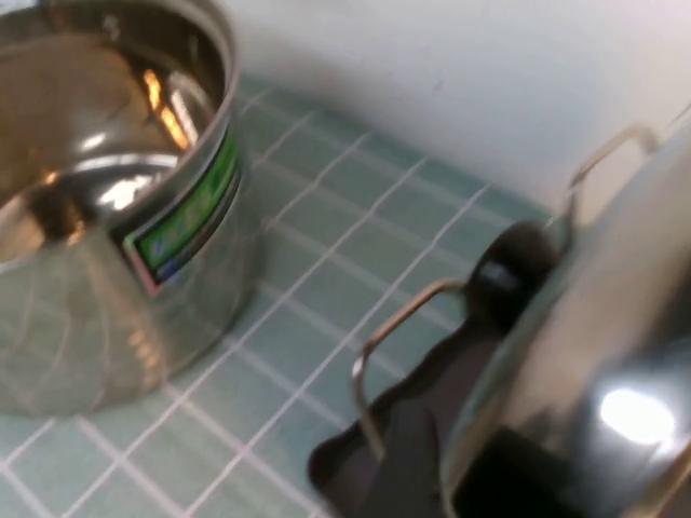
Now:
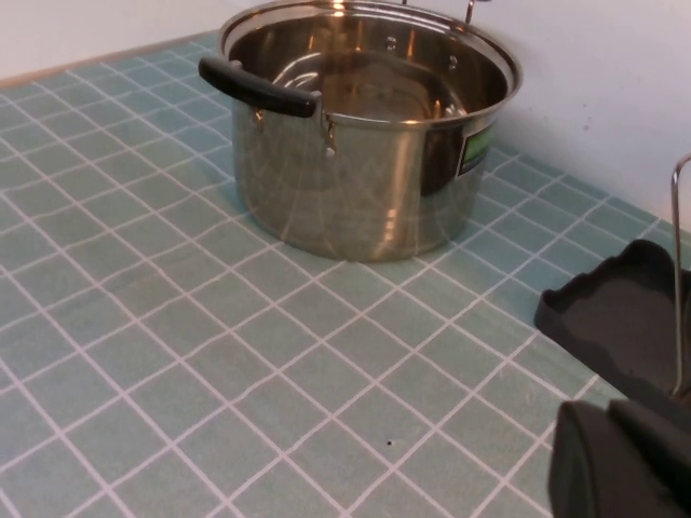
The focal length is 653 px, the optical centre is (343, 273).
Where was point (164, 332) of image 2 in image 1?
out of view
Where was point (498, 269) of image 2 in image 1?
[285, 380]
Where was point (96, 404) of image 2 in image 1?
out of view
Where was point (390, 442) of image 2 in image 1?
out of view
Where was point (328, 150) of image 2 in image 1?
out of view
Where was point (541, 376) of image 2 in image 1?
out of view
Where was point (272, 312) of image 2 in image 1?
out of view
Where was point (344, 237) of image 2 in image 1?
[37, 392]
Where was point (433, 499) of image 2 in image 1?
out of view
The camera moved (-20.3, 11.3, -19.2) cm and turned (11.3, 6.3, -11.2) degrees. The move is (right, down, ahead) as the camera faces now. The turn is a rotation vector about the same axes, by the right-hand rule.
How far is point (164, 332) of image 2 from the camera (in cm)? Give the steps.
Same point in image 1: out of view, so can't triangulate
Depth by eye ≈ 42.5 cm
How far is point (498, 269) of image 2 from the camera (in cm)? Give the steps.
Same point in image 1: (285, 380)
Lens distortion: small
With the camera's turn undone = (285, 380) rotated by (-11.3, -6.3, 11.2) degrees = (172, 499)
Disparity in x = 172 − 498 = -326 px
Pixels from centre = 172 − 343 = -171 px
Depth = (focal length × move right − pixels from centre × move ahead) ÷ disparity = (653 × (-20.3) − (-171) × (-19.2)) ÷ (-326) = (-13255.9 − 3283.2) ÷ (-326) = -16539.1 ÷ (-326) = 50.7 cm
